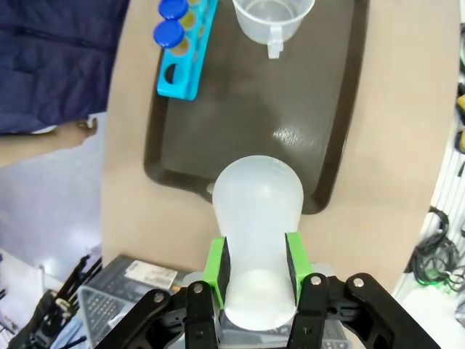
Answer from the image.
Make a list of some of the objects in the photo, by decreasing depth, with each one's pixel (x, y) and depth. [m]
1. black cable bundle: [436, 259]; 0.548 m
2. brown tray: [296, 108]; 0.372 m
3. blue tube rack: [187, 67]; 0.317 m
4. clear plastic measuring cup: [271, 23]; 0.244 m
5. clear plastic container: [257, 200]; 0.184 m

